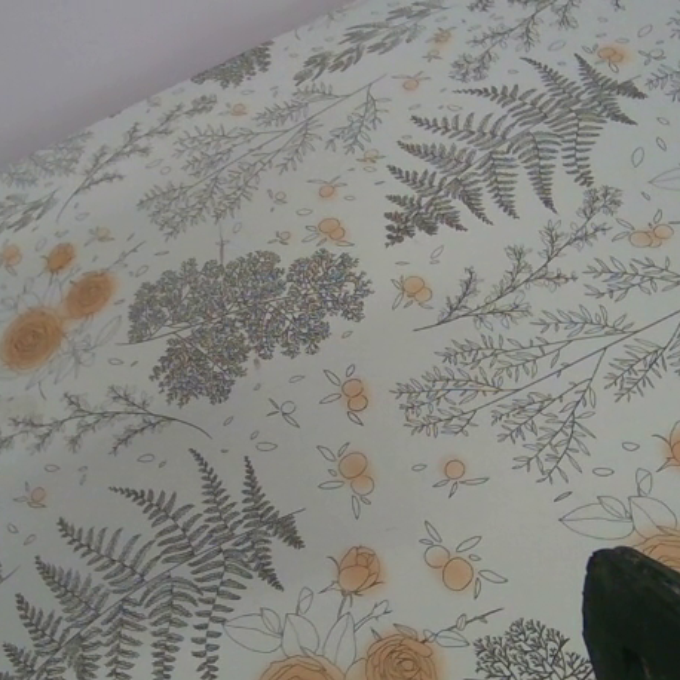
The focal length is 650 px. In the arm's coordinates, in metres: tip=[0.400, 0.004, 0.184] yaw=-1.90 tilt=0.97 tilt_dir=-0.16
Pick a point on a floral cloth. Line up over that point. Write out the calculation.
Floral cloth: at (410, 322)
Where the gripper would land: (393, 665)
Gap right in the picture ~ 0.022 m
Gap up in the picture ~ 0.147 m
Picture right, in the arm's axes = (cos(yaw), sin(yaw)) = (cos(-1.90), sin(-1.90)) = (-0.323, -0.946)
Picture up, in the arm's axes = (-sin(yaw), cos(yaw)) = (0.946, -0.323)
Move = gap right * picture right + gap up * picture up = 0.022 * (-0.323, -0.946) + 0.147 * (0.946, -0.323) = (0.132, -0.068) m
Target = tip + move = (0.400, 0.004) + (0.132, -0.068) = (0.532, -0.064) m
Distance to move = sqrt(0.132**2 + (-0.068)**2) = 0.148 m
Lined up before the move (within 0.02 m)? 0.148 >= 0.02, so no
